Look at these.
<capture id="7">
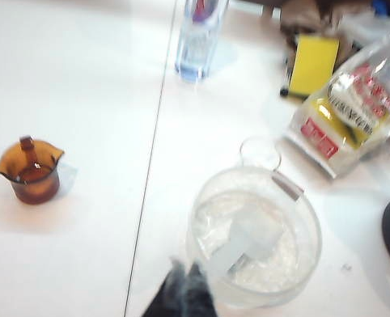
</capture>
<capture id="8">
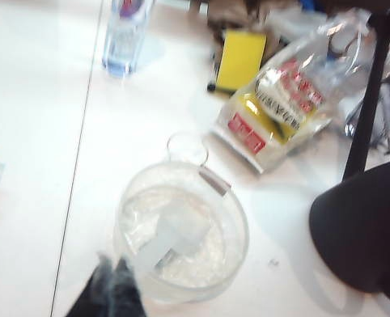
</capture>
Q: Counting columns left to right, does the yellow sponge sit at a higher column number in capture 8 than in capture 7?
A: no
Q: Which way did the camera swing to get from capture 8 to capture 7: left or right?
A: left
